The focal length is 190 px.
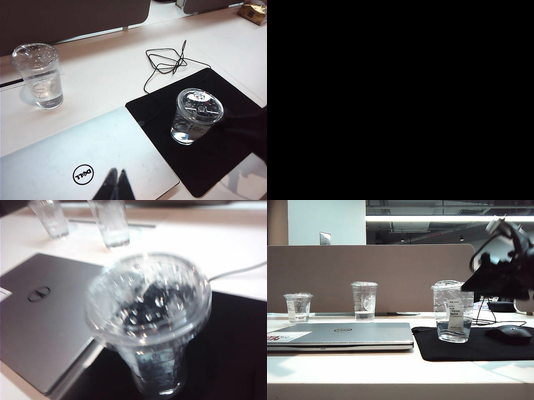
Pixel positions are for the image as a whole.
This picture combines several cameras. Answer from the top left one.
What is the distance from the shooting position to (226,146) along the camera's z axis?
479mm

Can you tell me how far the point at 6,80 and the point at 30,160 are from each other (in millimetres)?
281

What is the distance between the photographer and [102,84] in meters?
0.577

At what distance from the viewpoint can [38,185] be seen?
1.179ft

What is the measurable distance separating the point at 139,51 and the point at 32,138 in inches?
17.90

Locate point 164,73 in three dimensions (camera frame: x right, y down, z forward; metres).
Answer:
(0.093, -0.092, 0.641)

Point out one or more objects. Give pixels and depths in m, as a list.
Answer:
- cup [195,115]: 0.379 m

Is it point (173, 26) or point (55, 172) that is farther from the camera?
point (173, 26)

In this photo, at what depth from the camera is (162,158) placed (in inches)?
16.65

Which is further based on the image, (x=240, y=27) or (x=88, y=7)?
(x=240, y=27)

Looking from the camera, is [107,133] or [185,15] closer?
[107,133]

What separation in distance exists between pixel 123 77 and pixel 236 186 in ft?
1.370

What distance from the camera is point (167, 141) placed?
0.467 m

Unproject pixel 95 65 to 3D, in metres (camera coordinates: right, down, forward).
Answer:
(-0.138, -0.117, 0.628)

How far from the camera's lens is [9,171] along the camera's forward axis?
368 mm

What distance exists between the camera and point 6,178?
0.360m

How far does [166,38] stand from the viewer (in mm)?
785

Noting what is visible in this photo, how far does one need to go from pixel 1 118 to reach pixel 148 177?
1.239 ft
